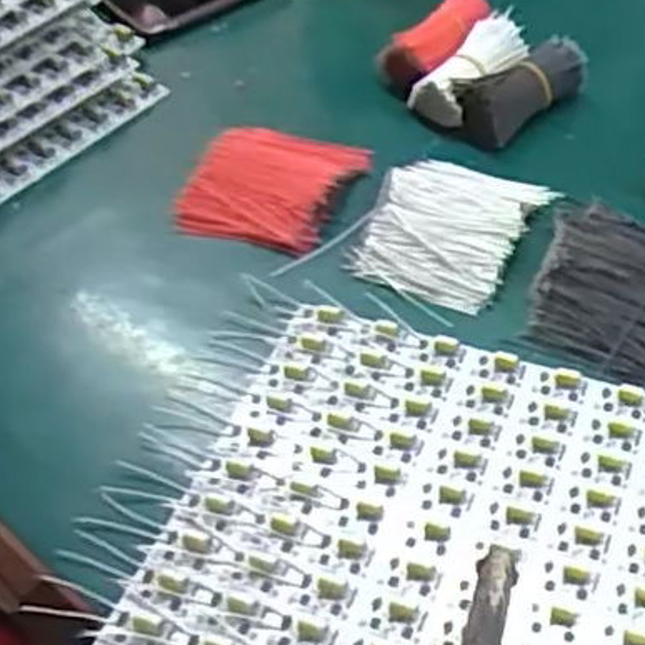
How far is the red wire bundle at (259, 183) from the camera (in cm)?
64.4
